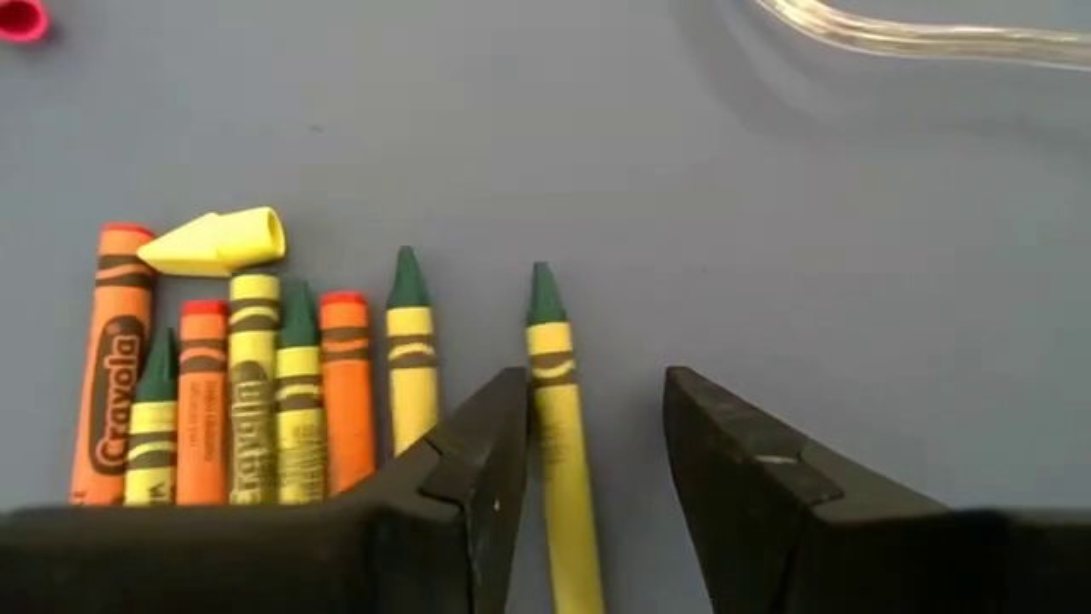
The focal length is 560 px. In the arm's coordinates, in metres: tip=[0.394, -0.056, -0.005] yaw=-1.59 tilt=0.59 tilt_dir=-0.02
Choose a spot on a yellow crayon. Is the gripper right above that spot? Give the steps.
Yellow crayon: pixel (570, 510)
Spot straight below the gripper: (596, 401)
Error right in the picture ≈ -0.006 m
Error up in the picture ≈ -0.021 m
Picture right, in the arm's axes = (cos(yaw), sin(yaw)) = (cos(-1.59), sin(-1.59)) = (-0.019, -1.000)
Picture up, in the arm's axes = (-sin(yaw), cos(yaw)) = (1.000, -0.019)
Move = error right × picture right + error up × picture up = -0.006 × (-0.019, -1.000) + (-0.021) × (1.000, -0.019) = (-0.021, 0.006) m
Goal = tip + move = (0.394, -0.056) + (-0.021, 0.006) = (0.373, -0.050) m
Distance to move = √((-0.021)² + 0.006²) = 0.022 m
Lined up (within 0.02 m)? 0.022 ≥ 0.02, so no
